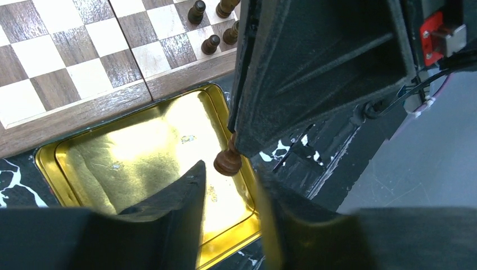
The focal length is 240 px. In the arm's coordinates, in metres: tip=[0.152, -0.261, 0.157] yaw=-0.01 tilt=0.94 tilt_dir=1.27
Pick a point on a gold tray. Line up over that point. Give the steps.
Gold tray: at (113, 164)
Spot straight below the gripper: (187, 153)
Offset right in the image ≈ -0.077 m
Offset up in the image ≈ -0.010 m
Image right, in the arm's axes = (cos(yaw), sin(yaw)) = (cos(-0.01), sin(-0.01)) = (1.000, -0.010)
Image up, in the arm's axes = (-sin(yaw), cos(yaw)) = (0.010, 1.000)
Move = offset right × image right + offset up × image up = -0.077 × (1.000, -0.010) + (-0.010) × (0.010, 1.000) = (-0.077, -0.009) m
New position = tip + move = (0.152, -0.261) + (-0.077, -0.009) = (0.075, -0.270) m
Distance to move = √((-0.077)² + (-0.009)²) = 0.078 m
Already lined up (within 0.02 m)? 0.078 ≥ 0.02, so no
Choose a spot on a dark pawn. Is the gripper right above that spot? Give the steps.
Dark pawn: at (211, 43)
Spot straight below the gripper: (187, 153)
Offset right in the image ≈ 0.013 m
Offset up in the image ≈ 0.111 m
Image right, in the arm's axes = (cos(yaw), sin(yaw)) = (cos(-0.01), sin(-0.01)) = (1.000, -0.010)
Image up, in the arm's axes = (-sin(yaw), cos(yaw)) = (0.010, 1.000)
Move = offset right × image right + offset up × image up = 0.013 × (1.000, -0.010) + 0.111 × (0.010, 1.000) = (0.014, 0.111) m
New position = tip + move = (0.152, -0.261) + (0.014, 0.111) = (0.166, -0.150) m
Distance to move = √(0.014² + 0.111²) = 0.112 m
Lined up (within 0.02 m)? 0.112 ≥ 0.02, so no
